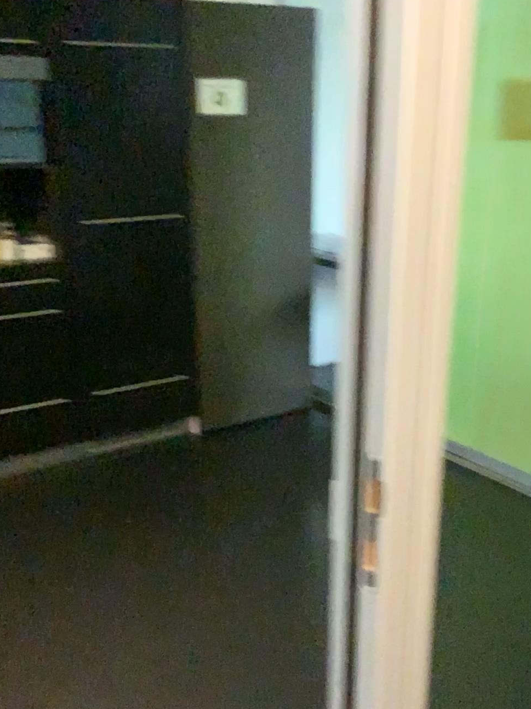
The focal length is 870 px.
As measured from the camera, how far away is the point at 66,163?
3.45m

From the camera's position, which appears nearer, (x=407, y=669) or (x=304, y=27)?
(x=407, y=669)

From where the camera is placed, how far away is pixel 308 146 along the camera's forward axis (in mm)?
4107

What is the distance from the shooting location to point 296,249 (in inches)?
163

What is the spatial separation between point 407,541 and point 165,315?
285 cm

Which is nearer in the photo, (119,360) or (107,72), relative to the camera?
(107,72)

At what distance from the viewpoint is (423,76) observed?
3.08ft

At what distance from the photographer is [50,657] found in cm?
249

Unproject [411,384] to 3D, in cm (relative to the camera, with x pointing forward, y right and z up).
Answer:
(104, 18, -4)

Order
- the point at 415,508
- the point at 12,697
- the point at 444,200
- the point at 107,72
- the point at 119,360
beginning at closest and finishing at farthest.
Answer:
1. the point at 444,200
2. the point at 415,508
3. the point at 12,697
4. the point at 107,72
5. the point at 119,360

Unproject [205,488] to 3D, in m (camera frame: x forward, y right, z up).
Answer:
(3.57, -0.24, -0.55)

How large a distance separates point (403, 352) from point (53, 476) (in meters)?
2.87

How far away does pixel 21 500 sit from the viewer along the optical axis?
347cm

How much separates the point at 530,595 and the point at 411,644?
1826 mm

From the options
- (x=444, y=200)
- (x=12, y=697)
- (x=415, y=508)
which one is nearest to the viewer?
(x=444, y=200)

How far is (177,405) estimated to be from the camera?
3.97 metres

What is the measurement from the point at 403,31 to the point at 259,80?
302 cm

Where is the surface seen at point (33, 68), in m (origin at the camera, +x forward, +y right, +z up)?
(3.29, -0.86, 1.05)

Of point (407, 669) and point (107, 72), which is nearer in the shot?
point (407, 669)

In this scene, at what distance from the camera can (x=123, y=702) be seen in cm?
230

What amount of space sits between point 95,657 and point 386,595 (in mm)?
1617

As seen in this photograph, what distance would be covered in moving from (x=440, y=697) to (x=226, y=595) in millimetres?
818

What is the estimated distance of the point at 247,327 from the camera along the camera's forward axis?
4.07m
